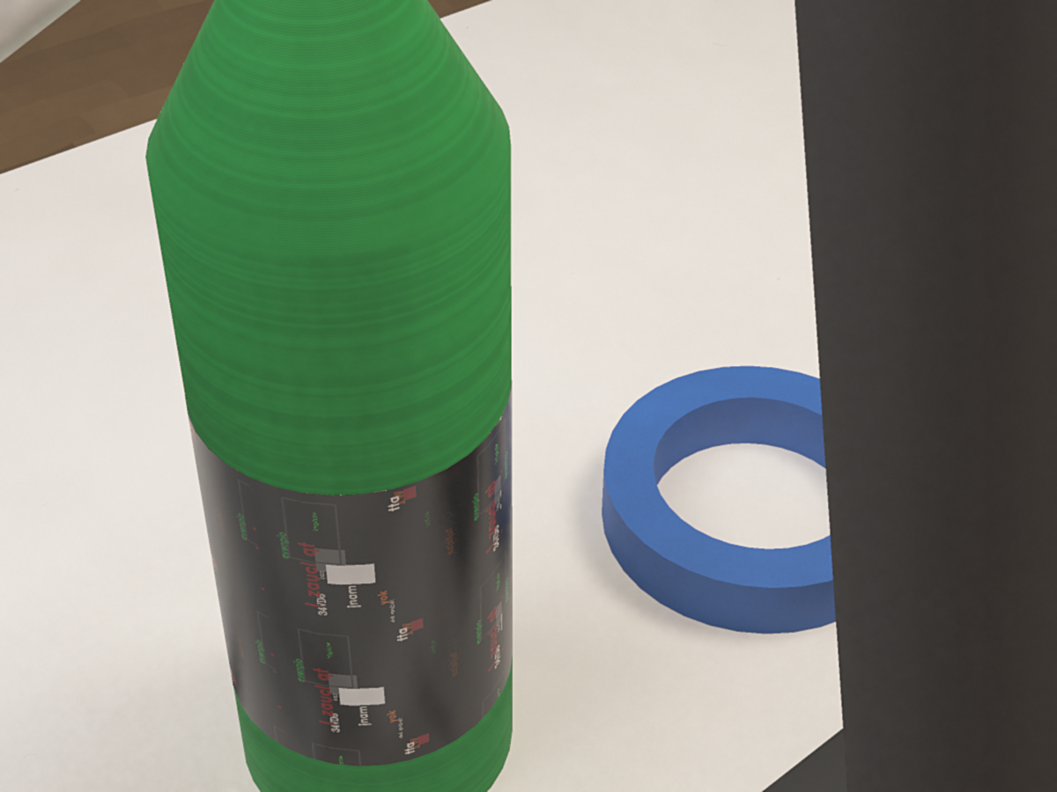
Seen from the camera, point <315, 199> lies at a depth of 41.3 centimeters.
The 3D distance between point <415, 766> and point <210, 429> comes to 13.7 centimeters.
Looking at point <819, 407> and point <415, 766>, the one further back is point <819, 407>.
